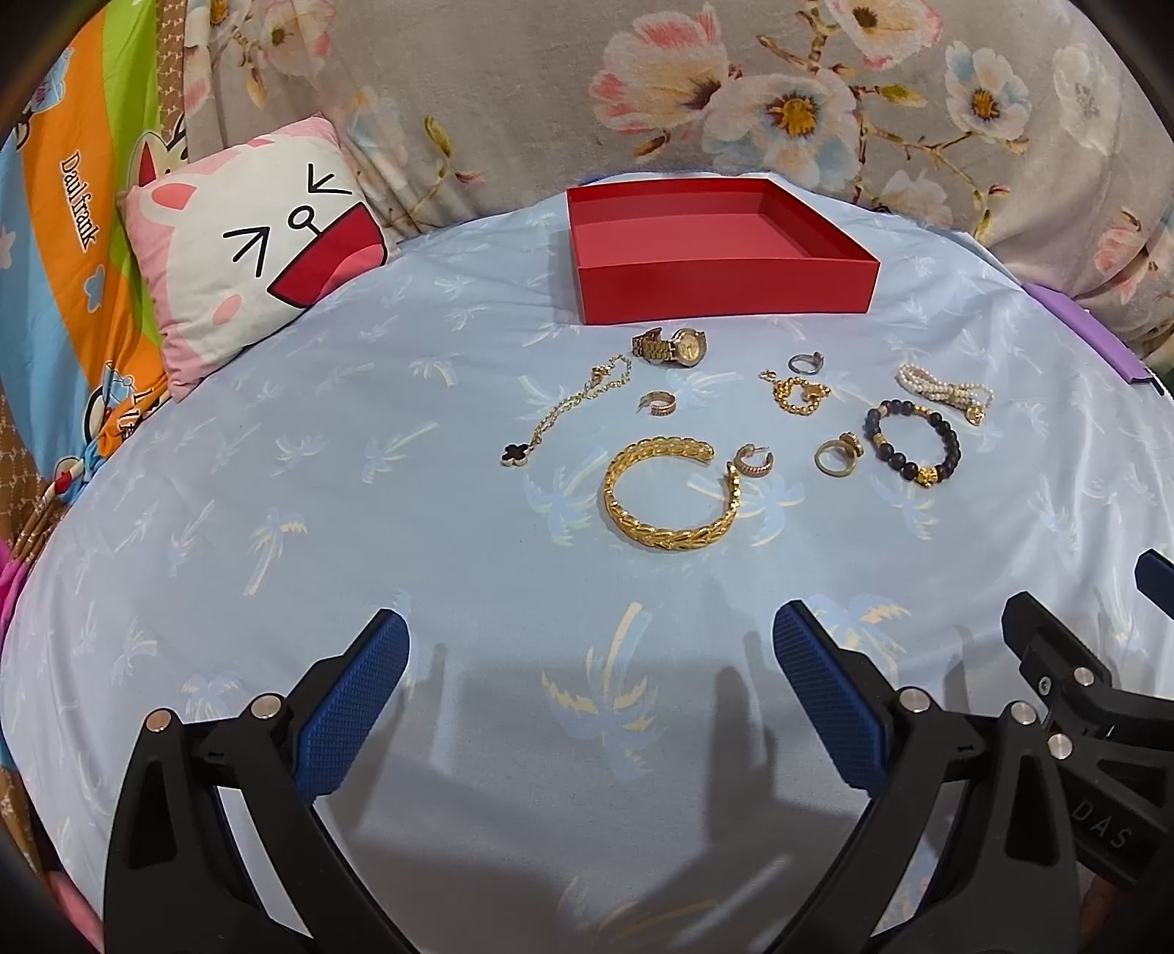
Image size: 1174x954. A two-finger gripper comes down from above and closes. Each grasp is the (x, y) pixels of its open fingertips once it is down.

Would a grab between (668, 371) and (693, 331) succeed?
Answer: Yes

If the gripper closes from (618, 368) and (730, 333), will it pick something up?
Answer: Yes

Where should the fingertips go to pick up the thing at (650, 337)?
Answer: [[665, 330], [681, 368]]

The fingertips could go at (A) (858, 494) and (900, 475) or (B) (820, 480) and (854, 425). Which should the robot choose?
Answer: B

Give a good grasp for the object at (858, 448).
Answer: [[826, 460], [869, 444]]

